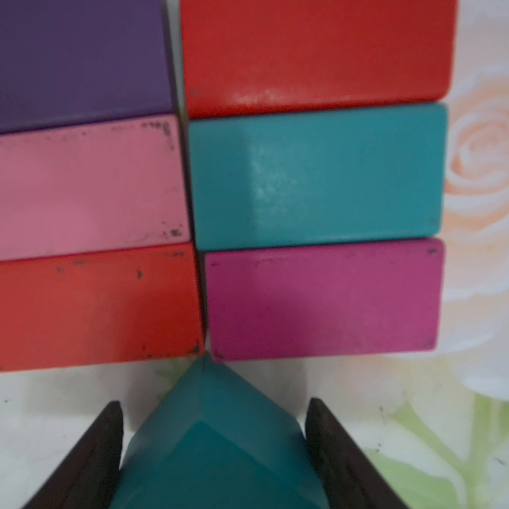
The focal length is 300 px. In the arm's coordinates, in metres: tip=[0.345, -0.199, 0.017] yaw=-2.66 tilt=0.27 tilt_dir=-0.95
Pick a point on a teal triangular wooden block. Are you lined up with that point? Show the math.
Teal triangular wooden block: pixel (215, 454)
Going straight down, the gripper lands at: (217, 419)
Gap right in the image: about 0.001 m
Gap up in the image: about 0.010 m (as if seen from straight overhead; perspective puts the point's pixel below the landing spot)
Image right, in the arm's axes = (cos(yaw), sin(yaw)) = (cos(-2.66), sin(-2.66)) = (-0.886, -0.463)
Image up, in the arm's axes = (-sin(yaw), cos(yaw)) = (0.463, -0.886)
Move = gap right * image right + gap up * image up = 0.001 * (-0.886, -0.463) + 0.010 * (0.463, -0.886) = (0.004, -0.009) m
New position = tip + move = (0.345, -0.199) + (0.004, -0.009) = (0.349, -0.208) m
Length of the move = sqrt(0.004^2 + (-0.009)^2) = 0.010 m
Lined up (within 0.02 m)? 0.010 < 0.02, so yes
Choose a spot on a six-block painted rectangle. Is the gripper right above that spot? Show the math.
Six-block painted rectangle: pixel (62, 190)
Going straight down, the gripper lands at: (217, 419)
Gap right in the image: about -0.040 m
Gap up in the image: about 0.067 m
Image right, in the arm's axes = (cos(yaw), sin(yaw)) = (cos(-2.66), sin(-2.66)) = (-0.886, -0.463)
Image up, in the arm's axes = (-sin(yaw), cos(yaw)) = (0.463, -0.886)
Move = gap right * image right + gap up * image up = -0.040 * (-0.886, -0.463) + 0.067 * (0.463, -0.886) = (0.066, -0.041) m
New position = tip + move = (0.345, -0.199) + (0.066, -0.041) = (0.411, -0.240) m
Length of the move = sqrt(0.066^2 + (-0.041)^2) = 0.078 m
Lined up (within 0.02 m)? 0.078 >= 0.02, so no
